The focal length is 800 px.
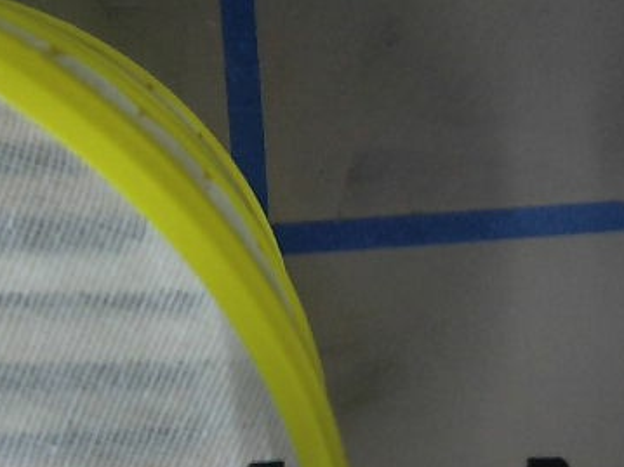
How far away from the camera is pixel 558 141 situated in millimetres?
247

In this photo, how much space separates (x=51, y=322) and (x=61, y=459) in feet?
0.094

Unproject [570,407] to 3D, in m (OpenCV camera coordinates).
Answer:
(0.086, 0.058, 0.265)

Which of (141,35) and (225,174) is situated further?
(141,35)

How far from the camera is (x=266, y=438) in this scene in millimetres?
165

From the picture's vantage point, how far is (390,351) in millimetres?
257

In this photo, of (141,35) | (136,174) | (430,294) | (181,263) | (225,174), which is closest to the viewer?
(136,174)

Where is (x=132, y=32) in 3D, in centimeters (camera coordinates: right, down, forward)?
(-5.1, -5.8, 23.1)

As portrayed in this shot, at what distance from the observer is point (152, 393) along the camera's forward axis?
6.44 inches

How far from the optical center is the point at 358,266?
0.250m

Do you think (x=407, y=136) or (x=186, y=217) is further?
(x=407, y=136)

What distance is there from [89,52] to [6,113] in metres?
0.021

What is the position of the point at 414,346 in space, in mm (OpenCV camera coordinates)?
(33, 36, 257)

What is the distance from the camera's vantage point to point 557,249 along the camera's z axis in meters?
0.254

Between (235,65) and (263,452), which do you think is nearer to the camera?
(263,452)

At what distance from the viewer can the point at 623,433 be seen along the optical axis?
0.269 meters

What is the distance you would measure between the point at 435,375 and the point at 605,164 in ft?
0.285

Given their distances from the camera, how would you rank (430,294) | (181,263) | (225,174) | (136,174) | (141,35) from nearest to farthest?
(136,174) → (181,263) → (225,174) → (141,35) → (430,294)

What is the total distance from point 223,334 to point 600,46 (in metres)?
0.155

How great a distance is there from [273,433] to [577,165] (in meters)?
0.139

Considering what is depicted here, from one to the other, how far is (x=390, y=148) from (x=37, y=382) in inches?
4.93

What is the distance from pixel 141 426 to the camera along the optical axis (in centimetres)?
16.5

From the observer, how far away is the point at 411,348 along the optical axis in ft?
0.843
